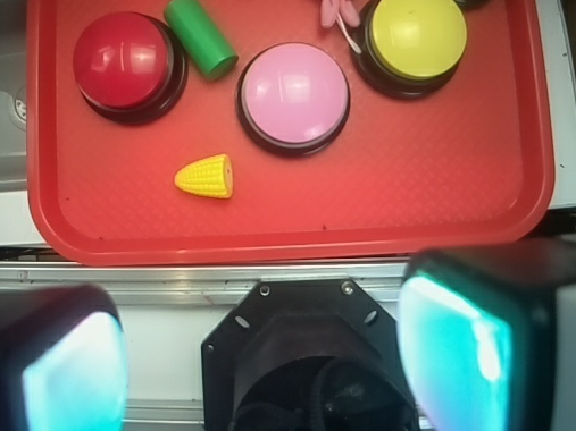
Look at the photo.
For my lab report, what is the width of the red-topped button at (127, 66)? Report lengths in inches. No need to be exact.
It measures about 3 inches.
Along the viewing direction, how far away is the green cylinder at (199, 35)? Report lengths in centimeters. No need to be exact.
27 centimeters from the camera.
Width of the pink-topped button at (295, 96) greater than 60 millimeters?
Yes.
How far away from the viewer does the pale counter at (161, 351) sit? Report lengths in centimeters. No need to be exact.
I'd estimate 29 centimeters.
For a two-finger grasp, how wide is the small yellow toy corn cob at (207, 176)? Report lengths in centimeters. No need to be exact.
About 3 centimeters across.
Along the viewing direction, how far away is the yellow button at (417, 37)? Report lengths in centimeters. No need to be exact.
27 centimeters, roughly.
